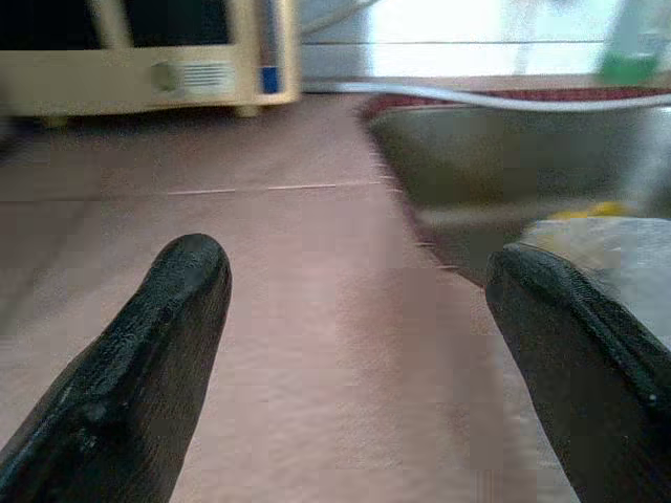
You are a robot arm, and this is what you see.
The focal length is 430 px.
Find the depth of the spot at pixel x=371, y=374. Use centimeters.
The spot at pixel x=371, y=374 sits about 15.3 cm away.
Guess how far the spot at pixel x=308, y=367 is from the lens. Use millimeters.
Looks like 155 mm.
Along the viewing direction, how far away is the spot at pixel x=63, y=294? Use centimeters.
That's 18.2 cm.
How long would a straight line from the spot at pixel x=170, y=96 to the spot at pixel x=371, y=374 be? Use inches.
10.1 in
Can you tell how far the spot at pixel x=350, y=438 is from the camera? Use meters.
Around 0.133 m.
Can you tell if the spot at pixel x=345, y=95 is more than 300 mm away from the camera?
Yes.
